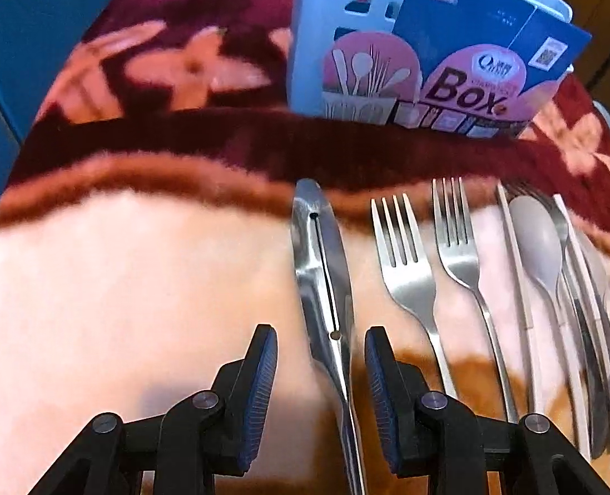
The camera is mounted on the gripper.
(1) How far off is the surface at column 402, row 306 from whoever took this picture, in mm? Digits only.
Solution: 145
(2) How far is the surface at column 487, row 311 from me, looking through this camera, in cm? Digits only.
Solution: 14.6
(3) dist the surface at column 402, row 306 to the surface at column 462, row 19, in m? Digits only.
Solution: 0.139
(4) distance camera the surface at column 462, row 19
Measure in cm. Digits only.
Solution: 12.3
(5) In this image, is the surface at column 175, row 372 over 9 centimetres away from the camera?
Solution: yes
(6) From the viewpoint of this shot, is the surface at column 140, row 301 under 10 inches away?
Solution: yes
